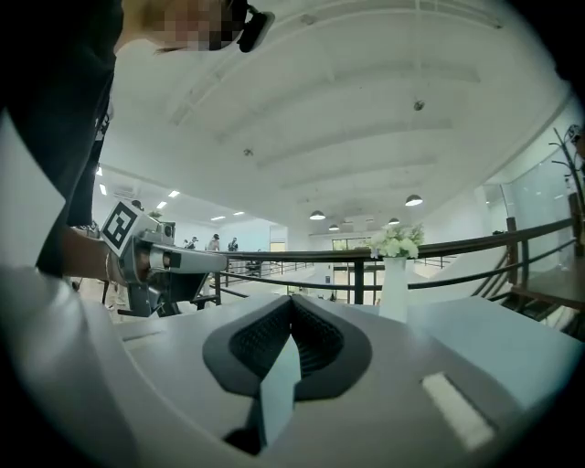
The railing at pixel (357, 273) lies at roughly 31.2 inches from the camera.
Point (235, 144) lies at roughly 115.0 inches from the camera.
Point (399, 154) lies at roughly 116.9 inches from the camera.
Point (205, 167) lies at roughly 107.3 inches from the camera.
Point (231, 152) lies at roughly 124.1 inches from the camera.
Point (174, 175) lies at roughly 85.4 inches from the camera.
